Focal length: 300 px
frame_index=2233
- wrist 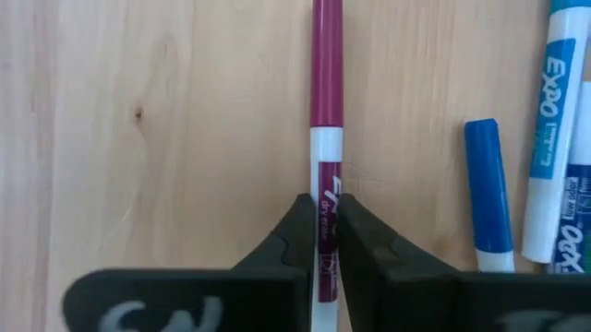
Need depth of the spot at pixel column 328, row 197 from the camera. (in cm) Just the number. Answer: 9.8
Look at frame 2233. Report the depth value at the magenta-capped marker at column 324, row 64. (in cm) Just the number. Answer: 9.7
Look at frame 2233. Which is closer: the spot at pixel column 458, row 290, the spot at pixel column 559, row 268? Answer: spot at pixel column 458, row 290
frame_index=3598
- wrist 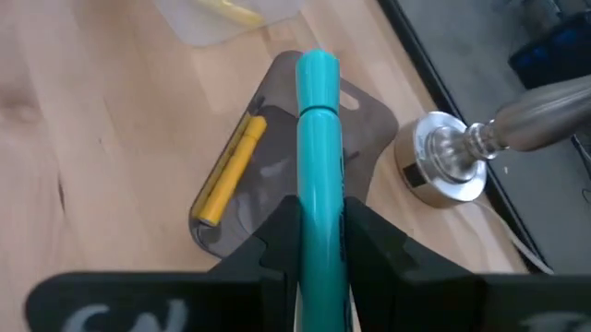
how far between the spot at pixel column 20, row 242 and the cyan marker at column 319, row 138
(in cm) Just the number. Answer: 25.3
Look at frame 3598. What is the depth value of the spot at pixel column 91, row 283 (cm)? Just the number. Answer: 3.6
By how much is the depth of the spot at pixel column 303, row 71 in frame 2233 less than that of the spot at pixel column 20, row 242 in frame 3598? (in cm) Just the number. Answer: 12.0
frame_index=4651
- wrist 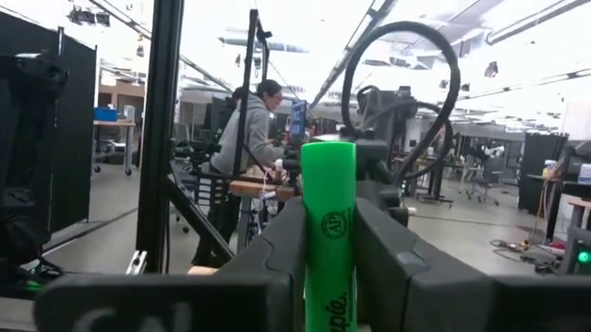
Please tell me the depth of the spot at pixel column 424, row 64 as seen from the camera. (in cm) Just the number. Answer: 425.5
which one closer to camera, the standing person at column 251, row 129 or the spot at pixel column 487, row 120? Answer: standing person at column 251, row 129
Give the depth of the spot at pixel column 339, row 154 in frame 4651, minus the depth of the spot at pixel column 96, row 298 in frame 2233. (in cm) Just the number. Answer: 5.6
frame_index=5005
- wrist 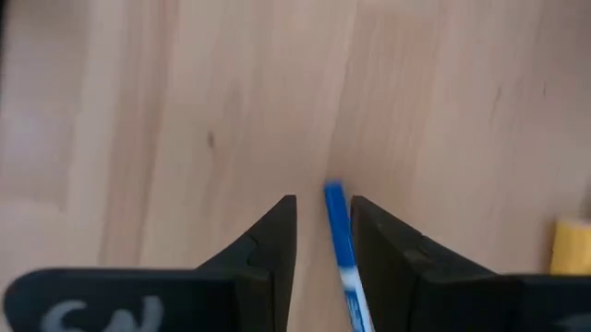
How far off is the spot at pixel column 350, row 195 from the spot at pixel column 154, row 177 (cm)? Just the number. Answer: 10.3
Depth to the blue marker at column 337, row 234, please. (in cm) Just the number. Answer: 15.7
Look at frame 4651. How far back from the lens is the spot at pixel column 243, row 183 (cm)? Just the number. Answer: 168.2
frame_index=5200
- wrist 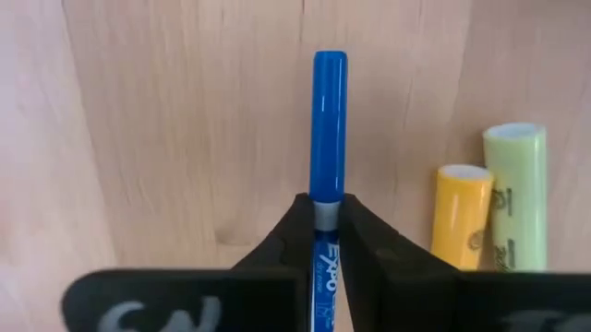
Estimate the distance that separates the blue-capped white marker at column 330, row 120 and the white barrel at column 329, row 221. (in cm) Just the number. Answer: 3.3
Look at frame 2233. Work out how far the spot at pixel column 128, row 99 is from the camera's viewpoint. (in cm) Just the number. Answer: 9.7
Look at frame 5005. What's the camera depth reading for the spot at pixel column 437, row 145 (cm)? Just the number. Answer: 16.4
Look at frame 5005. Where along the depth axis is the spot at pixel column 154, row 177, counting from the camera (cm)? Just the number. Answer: 15.5
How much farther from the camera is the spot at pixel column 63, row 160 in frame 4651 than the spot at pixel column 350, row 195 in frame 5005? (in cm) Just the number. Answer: 220.7
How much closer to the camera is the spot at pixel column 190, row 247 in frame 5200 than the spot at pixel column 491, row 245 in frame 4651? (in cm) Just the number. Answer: 318.8
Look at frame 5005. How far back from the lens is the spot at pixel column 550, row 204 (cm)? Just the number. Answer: 16.6
